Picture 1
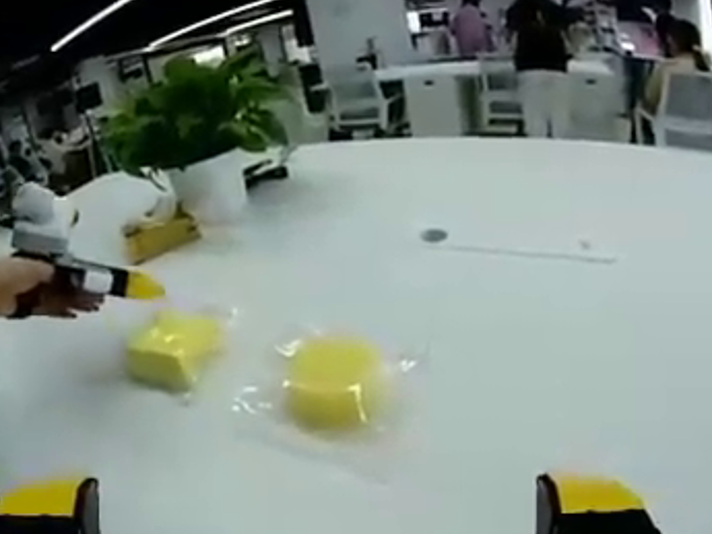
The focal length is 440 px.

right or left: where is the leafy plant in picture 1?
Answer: Left
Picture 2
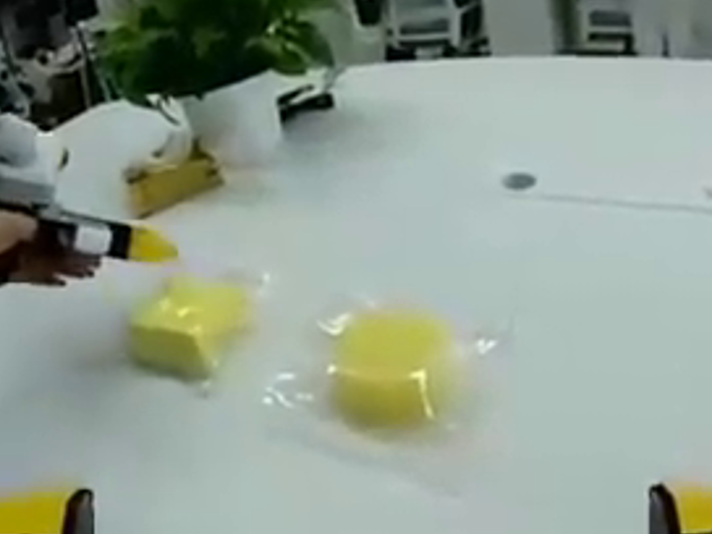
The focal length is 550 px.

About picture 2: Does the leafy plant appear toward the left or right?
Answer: Left
